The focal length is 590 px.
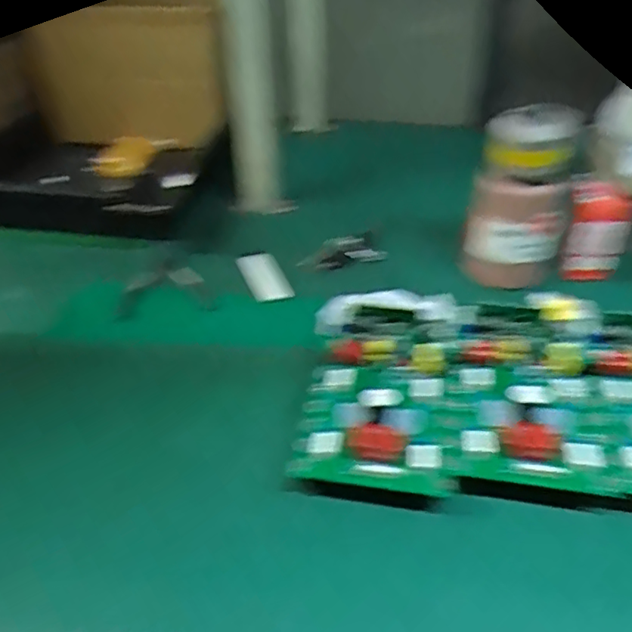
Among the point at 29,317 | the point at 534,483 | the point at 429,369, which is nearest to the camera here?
the point at 534,483

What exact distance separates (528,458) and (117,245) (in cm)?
57.7

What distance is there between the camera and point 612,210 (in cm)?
68.2

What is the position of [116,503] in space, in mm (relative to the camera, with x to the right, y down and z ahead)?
(-227, 213, 668)

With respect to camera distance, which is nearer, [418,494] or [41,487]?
[418,494]

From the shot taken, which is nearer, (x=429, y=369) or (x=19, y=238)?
(x=429, y=369)

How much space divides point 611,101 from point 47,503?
0.92 meters

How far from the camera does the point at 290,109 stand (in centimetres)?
108.1

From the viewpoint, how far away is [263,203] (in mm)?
927

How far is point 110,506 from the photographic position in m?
0.67

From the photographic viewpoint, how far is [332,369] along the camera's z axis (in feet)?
1.85

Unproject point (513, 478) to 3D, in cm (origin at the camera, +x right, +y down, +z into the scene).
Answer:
(16.0, 13.2, 47.5)

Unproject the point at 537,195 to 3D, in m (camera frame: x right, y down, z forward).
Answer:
(0.253, -0.138, 0.673)

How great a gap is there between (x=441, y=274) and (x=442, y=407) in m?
0.35

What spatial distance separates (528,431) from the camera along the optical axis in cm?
49.7

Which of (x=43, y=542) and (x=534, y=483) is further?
(x=43, y=542)

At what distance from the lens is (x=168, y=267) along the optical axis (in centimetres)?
75.7

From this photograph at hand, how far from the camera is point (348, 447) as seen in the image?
0.48 meters

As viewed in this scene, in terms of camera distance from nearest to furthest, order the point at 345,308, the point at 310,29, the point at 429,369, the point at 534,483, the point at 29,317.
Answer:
the point at 534,483 → the point at 429,369 → the point at 345,308 → the point at 29,317 → the point at 310,29

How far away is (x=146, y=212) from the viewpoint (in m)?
0.78

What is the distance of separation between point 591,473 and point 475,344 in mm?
174

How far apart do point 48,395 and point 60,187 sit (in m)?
0.32

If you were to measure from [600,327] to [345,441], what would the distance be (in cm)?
30.9
